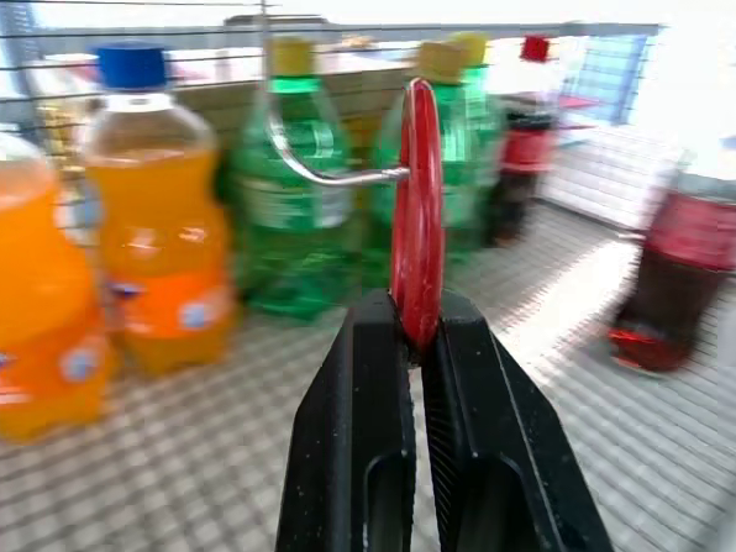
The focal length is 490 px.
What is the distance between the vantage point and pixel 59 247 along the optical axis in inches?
7.88

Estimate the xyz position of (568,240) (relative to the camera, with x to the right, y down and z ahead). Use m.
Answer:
(0.186, -0.033, 0.457)

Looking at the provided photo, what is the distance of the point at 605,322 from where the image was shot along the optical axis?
34.6 cm

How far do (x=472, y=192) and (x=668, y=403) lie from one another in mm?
172

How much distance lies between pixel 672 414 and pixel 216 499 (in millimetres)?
244

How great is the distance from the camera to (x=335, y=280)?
0.32 metres

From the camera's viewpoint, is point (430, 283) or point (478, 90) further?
point (478, 90)

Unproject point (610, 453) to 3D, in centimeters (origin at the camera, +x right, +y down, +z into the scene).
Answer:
(12.2, 8.9, 24.8)

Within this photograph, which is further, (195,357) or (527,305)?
(527,305)

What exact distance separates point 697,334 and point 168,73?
1.051 feet

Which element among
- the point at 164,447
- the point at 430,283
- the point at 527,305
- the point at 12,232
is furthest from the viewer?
the point at 527,305

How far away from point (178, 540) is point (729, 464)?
0.26 m

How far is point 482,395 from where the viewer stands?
6.5 cm

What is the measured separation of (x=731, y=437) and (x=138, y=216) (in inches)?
12.55

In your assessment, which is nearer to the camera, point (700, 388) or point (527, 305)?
point (700, 388)

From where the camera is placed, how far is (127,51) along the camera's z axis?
199 mm

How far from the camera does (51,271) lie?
19.8 centimetres

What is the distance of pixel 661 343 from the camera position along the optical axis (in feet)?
0.98

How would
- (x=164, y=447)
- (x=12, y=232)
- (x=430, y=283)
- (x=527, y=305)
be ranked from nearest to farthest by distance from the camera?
(x=430, y=283) < (x=12, y=232) < (x=164, y=447) < (x=527, y=305)

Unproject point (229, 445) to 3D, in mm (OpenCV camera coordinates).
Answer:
(-68, 83, 241)

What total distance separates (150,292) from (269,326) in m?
0.09

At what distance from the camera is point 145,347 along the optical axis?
0.866 ft

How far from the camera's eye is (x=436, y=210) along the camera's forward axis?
7.4cm
